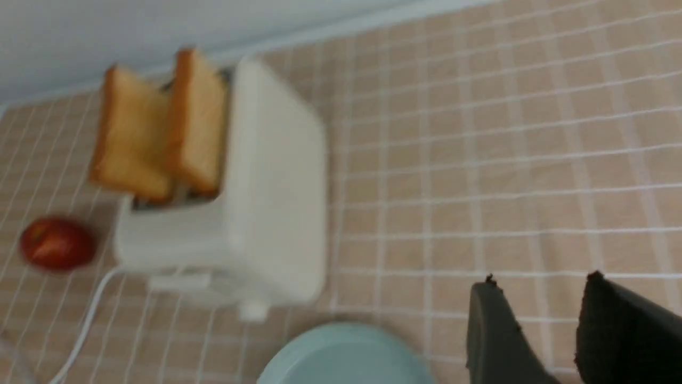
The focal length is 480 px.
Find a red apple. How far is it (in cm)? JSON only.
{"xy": [57, 246], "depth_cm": 58.1}
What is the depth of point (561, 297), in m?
0.399
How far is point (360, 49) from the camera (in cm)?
62.7
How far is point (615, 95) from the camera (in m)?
0.464
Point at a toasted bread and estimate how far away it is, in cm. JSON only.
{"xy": [126, 167], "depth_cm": 37.5}
